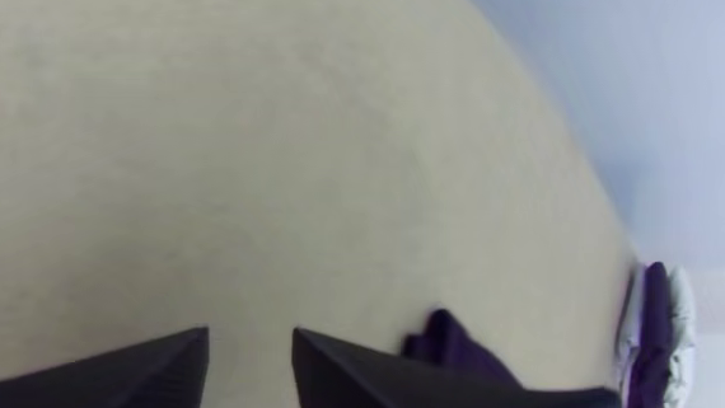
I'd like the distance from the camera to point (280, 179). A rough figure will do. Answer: Roughly 16 centimeters
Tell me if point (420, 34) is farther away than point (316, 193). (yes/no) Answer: Yes
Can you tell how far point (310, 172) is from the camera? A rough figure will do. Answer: Roughly 17 centimeters
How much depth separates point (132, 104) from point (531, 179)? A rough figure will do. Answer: Roughly 20 centimeters
